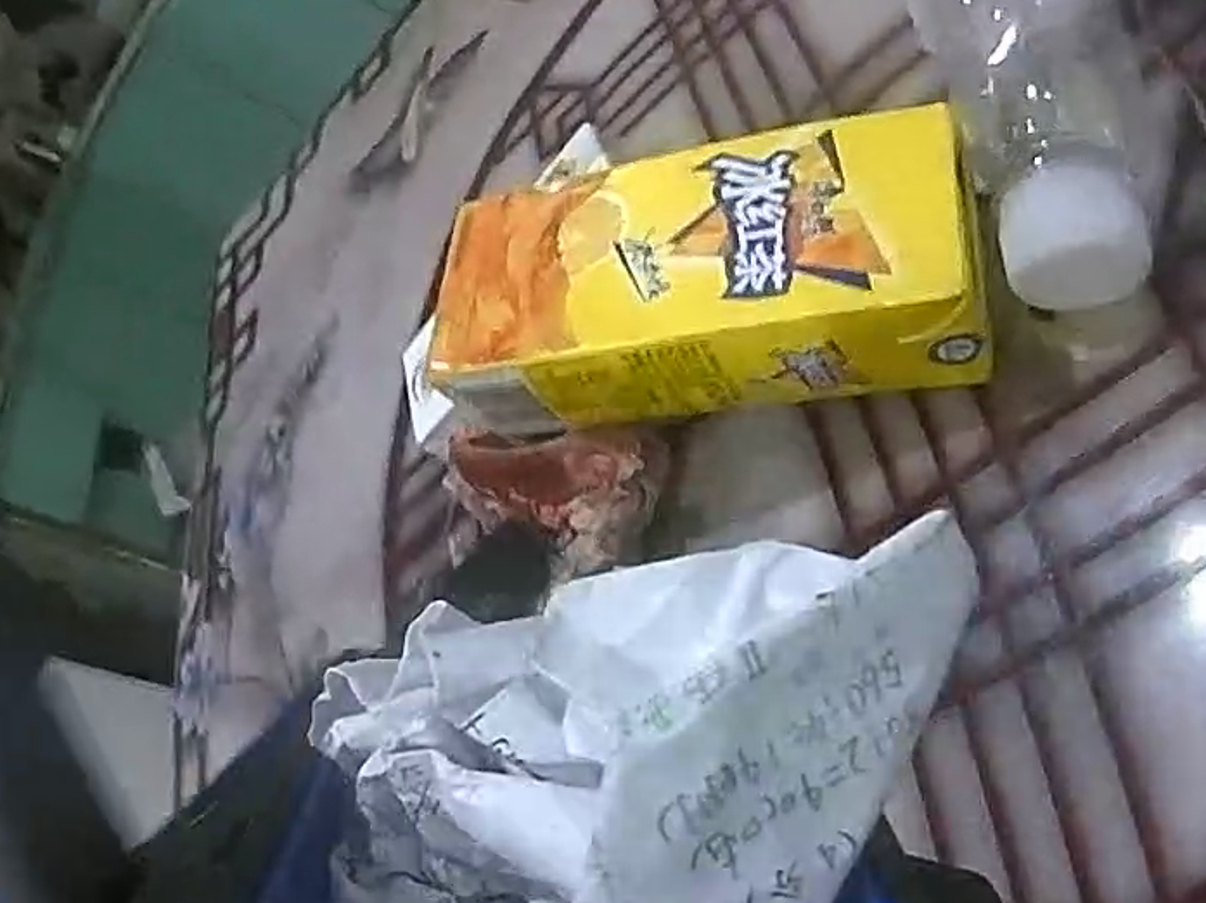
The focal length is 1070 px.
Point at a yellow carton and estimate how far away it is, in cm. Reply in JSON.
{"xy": [722, 284], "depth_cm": 22.7}
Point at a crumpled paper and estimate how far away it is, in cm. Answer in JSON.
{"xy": [653, 786], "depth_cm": 9.4}
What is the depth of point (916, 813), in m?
0.210
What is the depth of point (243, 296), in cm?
70.0
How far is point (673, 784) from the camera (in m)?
0.094
